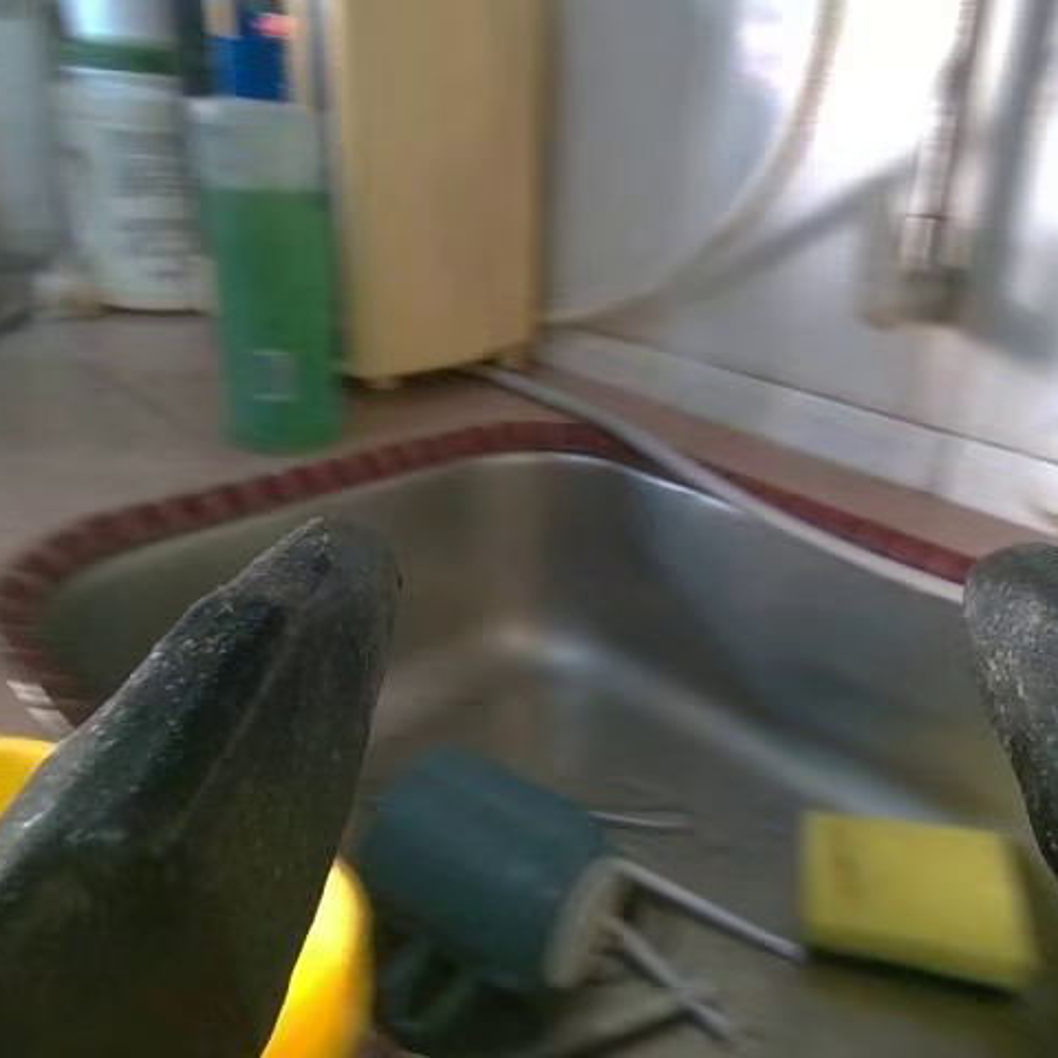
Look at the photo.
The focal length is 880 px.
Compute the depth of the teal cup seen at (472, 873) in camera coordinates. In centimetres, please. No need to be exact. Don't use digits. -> thirty-five centimetres
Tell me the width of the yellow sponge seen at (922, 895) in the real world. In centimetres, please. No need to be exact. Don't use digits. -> seven centimetres
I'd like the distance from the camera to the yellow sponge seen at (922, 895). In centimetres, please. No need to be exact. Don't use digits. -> thirty-nine centimetres
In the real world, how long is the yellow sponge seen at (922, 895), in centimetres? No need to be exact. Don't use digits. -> ten centimetres
